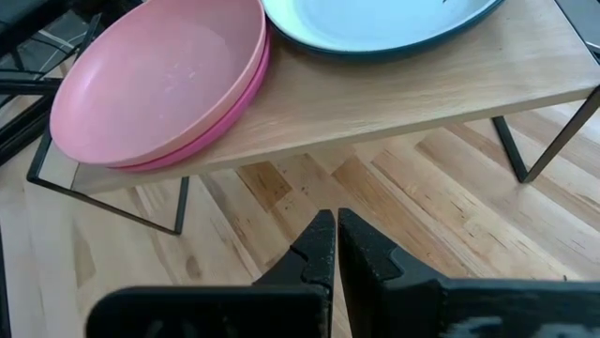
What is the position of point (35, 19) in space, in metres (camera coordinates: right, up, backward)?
(-0.683, 0.378, -0.759)

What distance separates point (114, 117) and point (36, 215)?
14.39 inches

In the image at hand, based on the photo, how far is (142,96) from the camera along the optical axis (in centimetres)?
28.0

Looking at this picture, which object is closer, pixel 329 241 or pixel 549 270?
pixel 329 241

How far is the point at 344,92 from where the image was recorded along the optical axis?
22.7cm

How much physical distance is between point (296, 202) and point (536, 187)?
0.249m

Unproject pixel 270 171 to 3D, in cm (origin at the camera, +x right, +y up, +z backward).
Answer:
(-4.7, -0.1, -39.6)

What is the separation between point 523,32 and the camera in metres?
0.206

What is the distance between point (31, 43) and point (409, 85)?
1.012 meters

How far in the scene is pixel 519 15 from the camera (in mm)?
213

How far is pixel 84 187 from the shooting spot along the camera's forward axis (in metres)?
0.265

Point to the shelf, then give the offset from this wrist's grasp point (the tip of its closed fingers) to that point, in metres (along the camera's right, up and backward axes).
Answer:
(394,107), offset (0.049, 0.062, -0.100)

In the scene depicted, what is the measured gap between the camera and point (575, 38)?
0.194 metres

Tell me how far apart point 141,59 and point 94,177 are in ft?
0.392

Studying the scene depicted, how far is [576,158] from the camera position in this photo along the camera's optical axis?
0.298 metres

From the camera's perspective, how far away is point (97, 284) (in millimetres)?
395

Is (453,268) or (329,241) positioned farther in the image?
(453,268)

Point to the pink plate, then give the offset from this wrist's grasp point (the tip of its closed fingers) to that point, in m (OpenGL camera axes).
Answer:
[160,80], offset (-0.148, 0.103, -0.176)

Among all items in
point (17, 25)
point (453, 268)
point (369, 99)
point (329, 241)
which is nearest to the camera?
point (329, 241)
